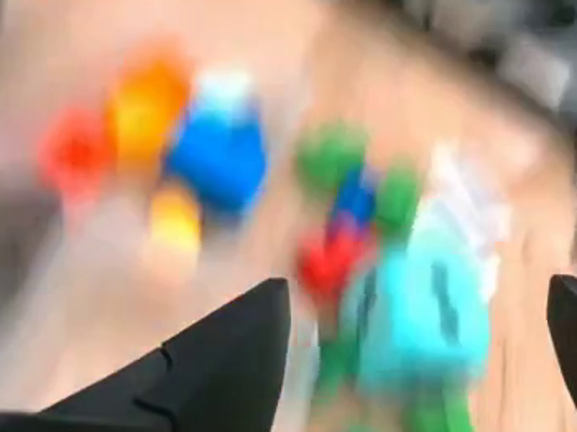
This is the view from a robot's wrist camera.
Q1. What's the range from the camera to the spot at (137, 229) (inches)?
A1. 14.2

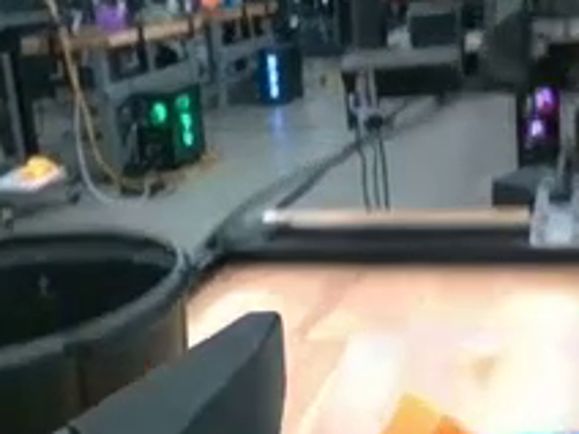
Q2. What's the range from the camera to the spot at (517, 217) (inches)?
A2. 33.5

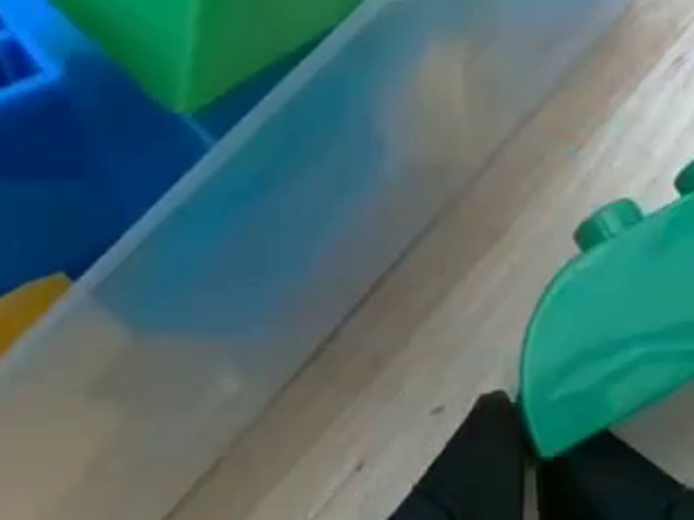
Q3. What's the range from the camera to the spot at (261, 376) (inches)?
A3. 4.4

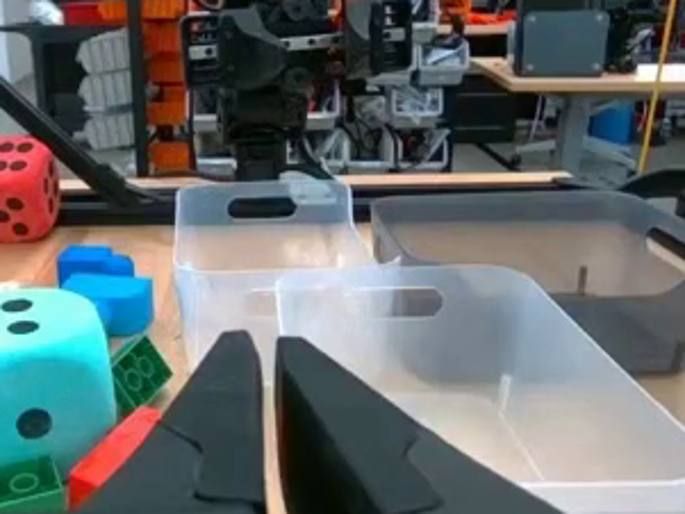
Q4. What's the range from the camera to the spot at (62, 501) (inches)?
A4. 12.4

